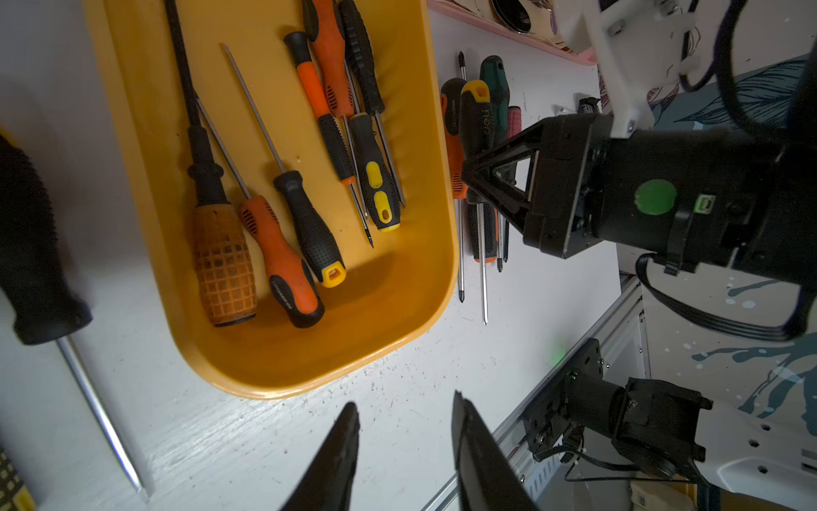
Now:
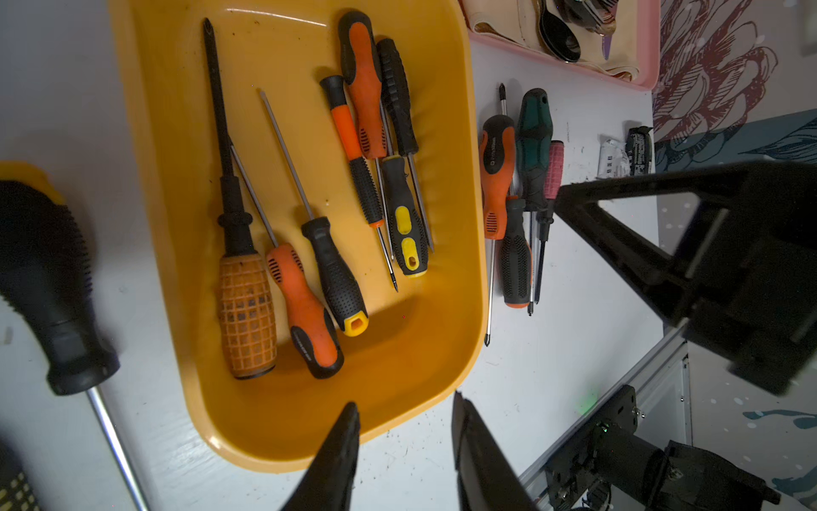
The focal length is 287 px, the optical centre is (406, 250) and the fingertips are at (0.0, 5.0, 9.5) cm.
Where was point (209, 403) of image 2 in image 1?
[198, 342]
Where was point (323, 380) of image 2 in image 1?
[304, 329]
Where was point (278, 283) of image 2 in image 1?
[253, 235]
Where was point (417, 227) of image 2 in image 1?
[388, 182]
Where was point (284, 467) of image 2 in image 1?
[273, 394]
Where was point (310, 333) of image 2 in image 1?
[290, 282]
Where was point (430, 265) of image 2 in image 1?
[403, 220]
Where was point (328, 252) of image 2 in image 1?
[301, 204]
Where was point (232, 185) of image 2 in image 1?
[200, 136]
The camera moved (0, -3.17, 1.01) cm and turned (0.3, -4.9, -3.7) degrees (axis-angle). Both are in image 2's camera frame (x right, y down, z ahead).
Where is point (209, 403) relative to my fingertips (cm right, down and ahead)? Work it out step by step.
In image 1: (198, 342)
Lens distortion: small
Corrected for the turn = (198, 342) rotated by (-0.3, 4.9, 3.7) degrees = (228, 326)
Parallax in y = 326 - 403 = -77 px
Pixels from centre = 326 - 250 = 76 px
Depth = (focal length × move down - pixels from centre × move ahead) / parallax = (287 × (-3.17) - 76 × 1.01) / (-77) = (-909.79 - 76.76) / (-77) = -986.55 / (-77) = 12.8 cm
Right of the camera ≈ -8.8 cm
Down from the camera ≈ 6.4 cm
Offset = (right, down, depth) - fingertips = (-8.8, 6.4, 12.8) - (0.0, 5.0, 9.5) = (-8.8, 1.4, 3.3) cm
Between the fingers? no
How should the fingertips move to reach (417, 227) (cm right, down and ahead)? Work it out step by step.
In image 1: (388, 182)
Lens distortion: small, but non-square pixels can throw off triangulation
Estimated depth ≈ 20.4 cm
Right of the camera = (x - centre x) × depth / focal length = (417 - 406) × 20.4 / 287 = 0.8 cm
Down from the camera = (y - centre y) × depth / focal length = (227 - 250) × 20.4 / 287 = -1.6 cm
Offset = (right, down, depth) - fingertips = (0.8, -1.6, 20.4) - (0.0, 5.0, 9.5) = (0.8, -6.6, 10.9) cm
Between the fingers? no
